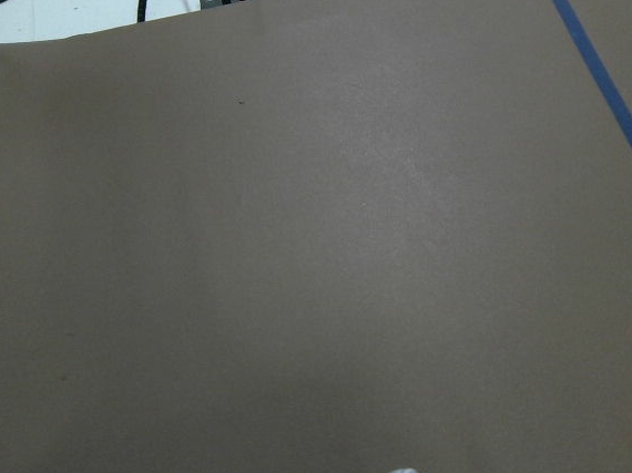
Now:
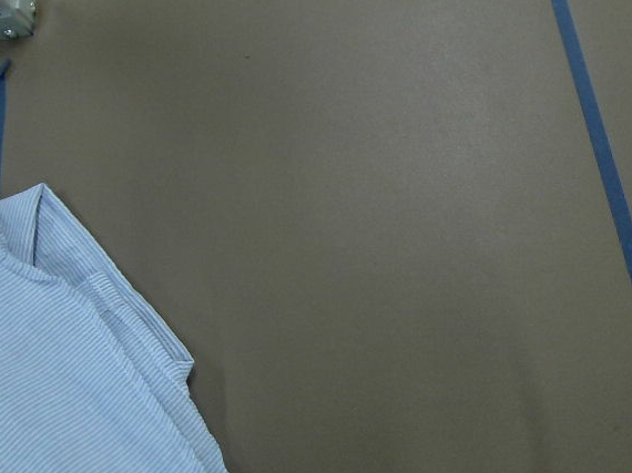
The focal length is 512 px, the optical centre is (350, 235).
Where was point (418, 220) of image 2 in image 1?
[471, 273]
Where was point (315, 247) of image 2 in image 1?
[353, 316]
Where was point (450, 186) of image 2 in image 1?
[500, 230]
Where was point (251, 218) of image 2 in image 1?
[268, 289]
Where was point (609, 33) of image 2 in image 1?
[630, 60]
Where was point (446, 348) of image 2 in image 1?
[534, 425]
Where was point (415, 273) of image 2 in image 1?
[479, 335]
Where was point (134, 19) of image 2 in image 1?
[96, 67]
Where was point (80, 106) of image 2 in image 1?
[32, 170]
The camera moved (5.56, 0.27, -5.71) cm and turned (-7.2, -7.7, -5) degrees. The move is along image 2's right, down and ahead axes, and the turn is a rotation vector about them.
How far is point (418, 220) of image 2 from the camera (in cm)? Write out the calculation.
Same point in image 1: (471, 273)
Lens distortion: small
Corrected for the turn = (471, 273) rotated by (7.2, 7.7, 5) degrees = (545, 223)
Disparity in x = 545 − 418 = 127 px
Pixels from centre = 545 − 350 = 195 px
Depth = (focal length × move right − pixels from centre × move ahead) ÷ disparity = (512 × 5.56 − 195 × (-5.71)) ÷ 127 = (2846.72 − (-1113.45)) ÷ 127 = 3960.17 ÷ 127 = 31.2 cm
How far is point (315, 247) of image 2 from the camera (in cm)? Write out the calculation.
Same point in image 1: (353, 316)
Lens distortion: small
Corrected for the turn = (353, 316) rotated by (7.2, 7.7, 5) degrees = (418, 254)
Disparity in x = 418 − 315 = 103 px
Pixels from centre = 418 − 350 = 68 px
Depth = (focal length × move right − pixels from centre × move ahead) ÷ disparity = (512 × 5.56 − 68 × (-5.71)) ÷ 103 = (2846.72 − (-388.28)) ÷ 103 = 3235 ÷ 103 = 31.4 cm
